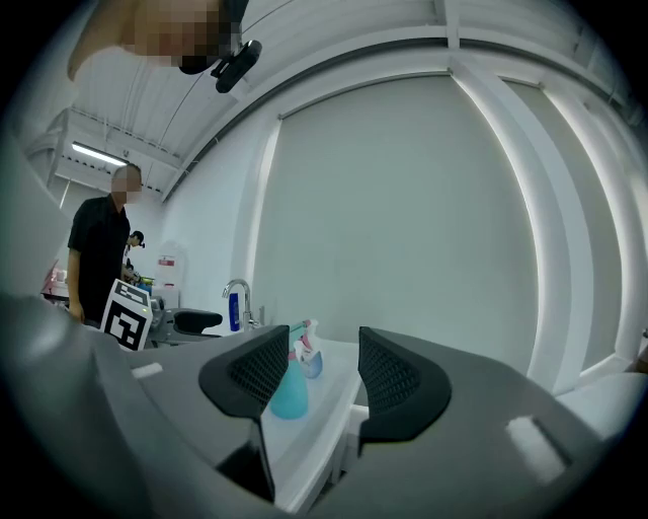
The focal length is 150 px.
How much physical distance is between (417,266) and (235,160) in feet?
4.82

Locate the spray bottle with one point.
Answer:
[288, 394]

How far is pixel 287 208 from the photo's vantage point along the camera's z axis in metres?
0.90

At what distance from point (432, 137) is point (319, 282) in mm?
956

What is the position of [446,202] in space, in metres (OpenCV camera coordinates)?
(0.513, -0.225, 0.529)

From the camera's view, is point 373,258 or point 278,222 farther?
point 278,222

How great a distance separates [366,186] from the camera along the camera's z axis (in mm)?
701

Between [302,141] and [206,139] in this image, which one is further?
[206,139]

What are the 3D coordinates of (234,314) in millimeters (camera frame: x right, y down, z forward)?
(-416, 273, 620)

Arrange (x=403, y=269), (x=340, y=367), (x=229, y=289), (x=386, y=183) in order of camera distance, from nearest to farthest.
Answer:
(x=340, y=367) < (x=229, y=289) < (x=403, y=269) < (x=386, y=183)

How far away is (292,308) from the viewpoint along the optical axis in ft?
2.54

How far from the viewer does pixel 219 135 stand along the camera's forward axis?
136.5 centimetres

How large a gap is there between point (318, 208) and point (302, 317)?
578 millimetres

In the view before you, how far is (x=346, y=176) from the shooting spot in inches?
29.75

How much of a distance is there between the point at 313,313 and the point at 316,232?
0.41 m

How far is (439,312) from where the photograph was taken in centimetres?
48.8

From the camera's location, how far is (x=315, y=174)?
2.785 feet

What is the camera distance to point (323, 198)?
79.6 cm
